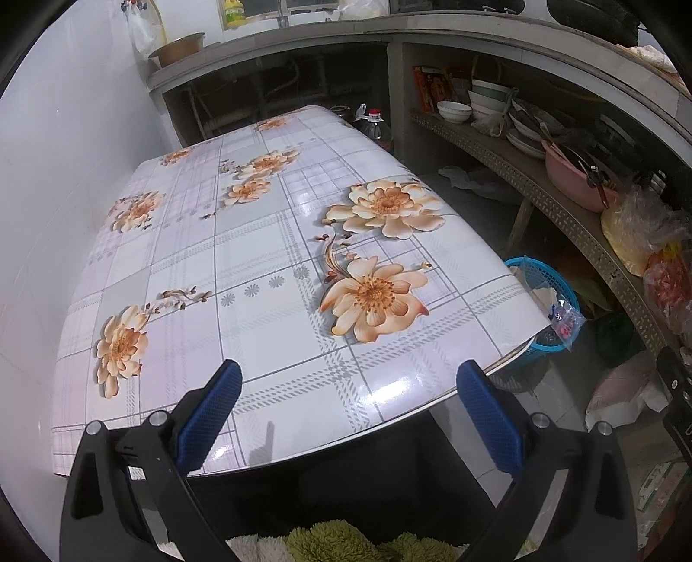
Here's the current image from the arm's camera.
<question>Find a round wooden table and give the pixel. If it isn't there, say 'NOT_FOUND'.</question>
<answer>NOT_FOUND</answer>
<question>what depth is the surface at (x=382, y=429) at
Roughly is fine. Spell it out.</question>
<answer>six inches</answer>
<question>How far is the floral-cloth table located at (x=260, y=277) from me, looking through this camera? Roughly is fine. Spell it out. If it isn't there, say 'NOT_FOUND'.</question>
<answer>nine inches</answer>
